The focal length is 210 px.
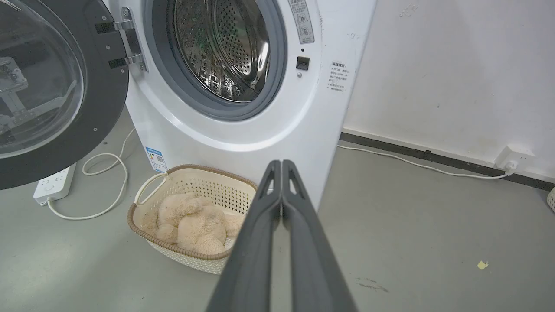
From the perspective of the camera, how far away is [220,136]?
1.865 feet

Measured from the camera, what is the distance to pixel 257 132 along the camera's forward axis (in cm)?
51.5

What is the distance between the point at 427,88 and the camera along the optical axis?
30.71 inches

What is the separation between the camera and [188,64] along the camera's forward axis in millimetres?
571

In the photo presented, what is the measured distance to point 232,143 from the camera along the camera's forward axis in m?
0.56

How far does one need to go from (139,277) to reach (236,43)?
0.76 meters

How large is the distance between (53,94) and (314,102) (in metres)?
0.51

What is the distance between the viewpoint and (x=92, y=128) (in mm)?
482

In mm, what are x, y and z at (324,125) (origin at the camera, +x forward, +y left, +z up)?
(419, -93, 56)

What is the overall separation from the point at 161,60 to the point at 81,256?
0.57 metres

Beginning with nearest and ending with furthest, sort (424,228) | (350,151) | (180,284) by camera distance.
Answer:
(180,284) → (424,228) → (350,151)

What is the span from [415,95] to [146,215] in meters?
0.98

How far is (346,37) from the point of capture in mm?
322

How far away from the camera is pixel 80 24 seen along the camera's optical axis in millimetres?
391

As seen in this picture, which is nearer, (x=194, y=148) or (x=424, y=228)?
(x=194, y=148)

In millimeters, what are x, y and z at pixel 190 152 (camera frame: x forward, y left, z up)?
(627, 253, 3)

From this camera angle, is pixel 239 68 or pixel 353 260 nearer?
pixel 353 260

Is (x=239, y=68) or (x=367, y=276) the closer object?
(x=367, y=276)

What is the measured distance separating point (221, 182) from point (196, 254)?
0.23 m

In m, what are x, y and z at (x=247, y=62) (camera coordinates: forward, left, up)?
(0.804, 0.110, 0.343)

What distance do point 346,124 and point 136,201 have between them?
84.6 centimetres

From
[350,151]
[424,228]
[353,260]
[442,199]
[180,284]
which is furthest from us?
[350,151]

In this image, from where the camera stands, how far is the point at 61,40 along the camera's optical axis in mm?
370
